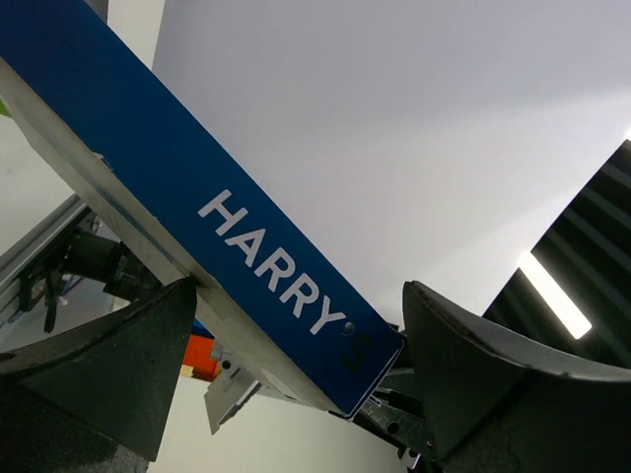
Prompt: Depth of the point at (332, 279) from the viewer? A rough figure will do.
Response: Its depth is about 14 cm.

Prompt: Quick check: how far is the point at (79, 54) from the point at (284, 71)? A rough figure will do.
Response: Somewhere around 64 cm.

Prompt: distance from camera to the point at (248, 455)? A rough figure will do.
Response: The depth is 219 cm.

Prompt: The point at (250, 445) is how far from the camera? A rough figure will do.
Response: Close to 221 cm.

Prompt: How far is the point at (79, 54) from where the picture was taken? A rough figure will do.
Response: That's 12 cm.

Prompt: distance camera the point at (284, 71)
A rough figure will do.
Response: Depth: 71 cm.

Prompt: Guess how far the point at (512, 107) is from the lens. A rough figure will do.
Response: It's roughly 77 cm from the lens.

Prompt: From the camera, how far is the point at (397, 184)? A rough figure will do.
Response: 85 cm.

